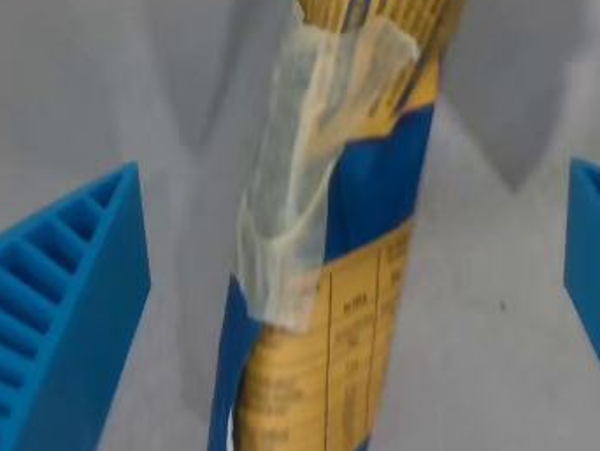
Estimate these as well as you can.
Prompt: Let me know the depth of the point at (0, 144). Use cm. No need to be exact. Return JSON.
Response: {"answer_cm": 22}

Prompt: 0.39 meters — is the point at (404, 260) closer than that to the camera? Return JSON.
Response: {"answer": true}

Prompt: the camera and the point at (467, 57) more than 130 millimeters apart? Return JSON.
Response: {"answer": true}

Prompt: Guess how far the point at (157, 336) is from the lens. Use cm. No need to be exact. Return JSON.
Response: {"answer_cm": 24}

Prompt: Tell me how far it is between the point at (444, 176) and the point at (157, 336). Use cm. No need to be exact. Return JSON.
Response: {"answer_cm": 7}

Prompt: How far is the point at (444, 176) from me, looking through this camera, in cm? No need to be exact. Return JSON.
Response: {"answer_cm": 22}

